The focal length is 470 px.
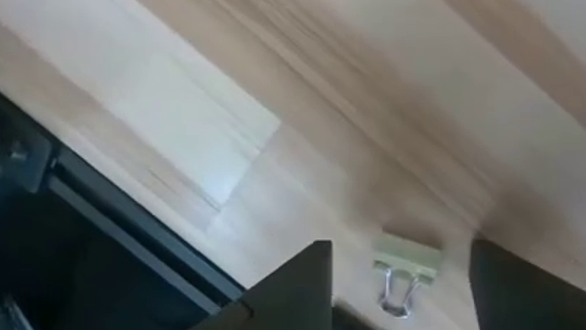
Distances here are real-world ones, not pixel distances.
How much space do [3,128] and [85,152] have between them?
0.078 feet

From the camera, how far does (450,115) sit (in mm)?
83

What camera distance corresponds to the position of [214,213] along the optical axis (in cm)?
11.7

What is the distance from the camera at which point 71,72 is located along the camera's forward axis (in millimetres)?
114

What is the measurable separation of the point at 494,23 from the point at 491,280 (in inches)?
1.94

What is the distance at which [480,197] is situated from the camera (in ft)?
0.288

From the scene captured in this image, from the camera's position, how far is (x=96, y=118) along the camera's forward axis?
11.8 centimetres

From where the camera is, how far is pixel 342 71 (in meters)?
0.088

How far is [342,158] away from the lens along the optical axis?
0.096m

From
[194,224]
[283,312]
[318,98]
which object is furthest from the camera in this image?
[194,224]

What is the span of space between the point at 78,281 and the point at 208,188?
0.065m

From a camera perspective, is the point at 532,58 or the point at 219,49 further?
the point at 219,49

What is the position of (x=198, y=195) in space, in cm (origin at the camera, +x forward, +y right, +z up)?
(11.7, -2.2, -0.8)

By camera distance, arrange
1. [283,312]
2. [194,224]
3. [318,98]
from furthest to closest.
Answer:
[194,224], [318,98], [283,312]

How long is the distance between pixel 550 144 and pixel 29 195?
0.441ft

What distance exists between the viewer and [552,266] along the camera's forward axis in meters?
0.088

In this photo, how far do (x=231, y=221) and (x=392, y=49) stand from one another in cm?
5.9

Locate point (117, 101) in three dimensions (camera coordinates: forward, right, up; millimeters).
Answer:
(113, -39, 14)

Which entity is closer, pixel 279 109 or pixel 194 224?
pixel 279 109

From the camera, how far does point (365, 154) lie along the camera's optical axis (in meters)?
0.094

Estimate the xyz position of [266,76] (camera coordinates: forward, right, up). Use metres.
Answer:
(0.095, -0.005, 0.017)

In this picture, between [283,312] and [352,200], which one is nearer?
[283,312]

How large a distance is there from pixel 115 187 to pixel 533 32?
4.10 inches
